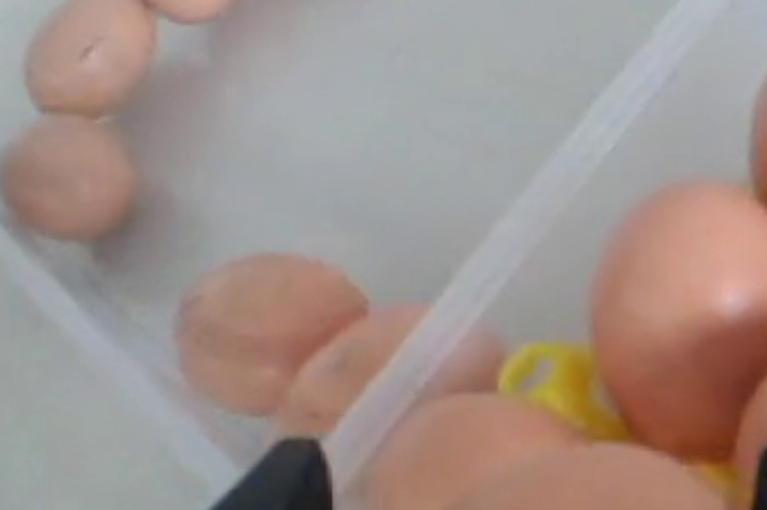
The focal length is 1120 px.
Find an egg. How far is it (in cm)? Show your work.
Location: (704, 301)
Opposite edges: (622, 416), (764, 210)
Apparent size = sqrt((764 - 622)^2 + (416 - 210)^2) = 250 px
Real size: about 4.6 cm
Distance = focal length * real size / apparent size = 1120 * 4.6 / 250 = 20.6 cm
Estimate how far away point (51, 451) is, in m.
0.355
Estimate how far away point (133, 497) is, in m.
0.326
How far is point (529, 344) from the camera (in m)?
0.243
